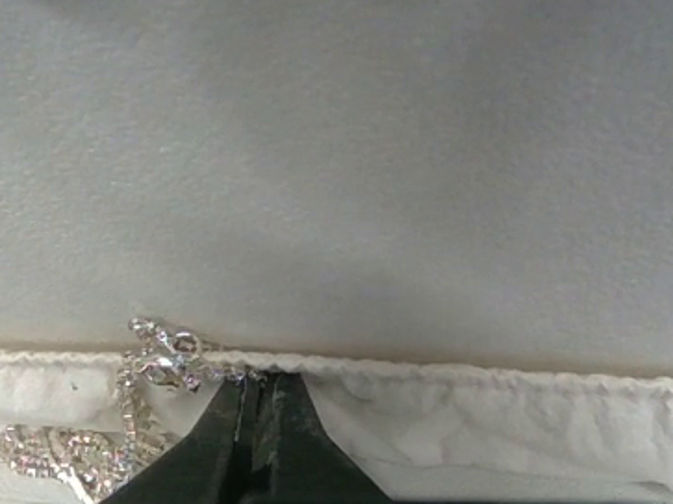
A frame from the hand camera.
Along the camera's viewing axis, the surface at (49, 315) is 13.1 centimeters out.
Along the camera's viewing axis, the surface at (306, 223) is 9.9 centimeters out.
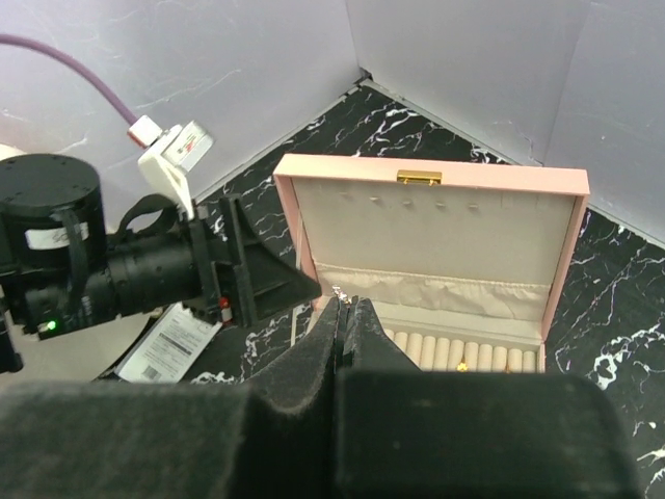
Along the camera's viewing axis, the surface at (25, 315) is 28.9 centimeters out.
Along the camera's viewing axis, the surface at (557, 478) is 2.8 centimeters out.
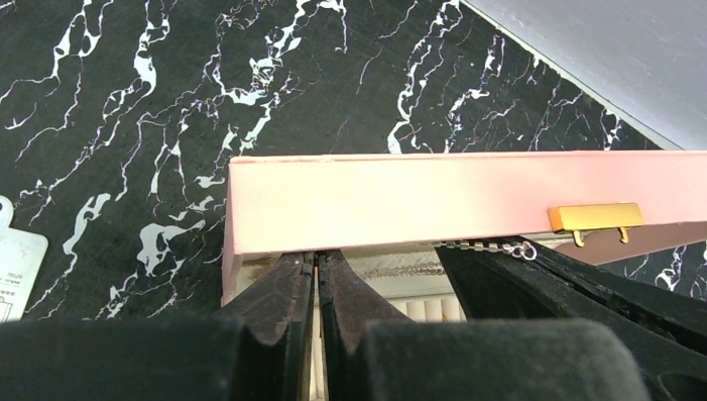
Along the camera's viewing axis, the surface at (660, 360) is 9.7 centimeters out.
Along the camera's viewing axis, the surface at (692, 8) is 37.7 centimeters out.
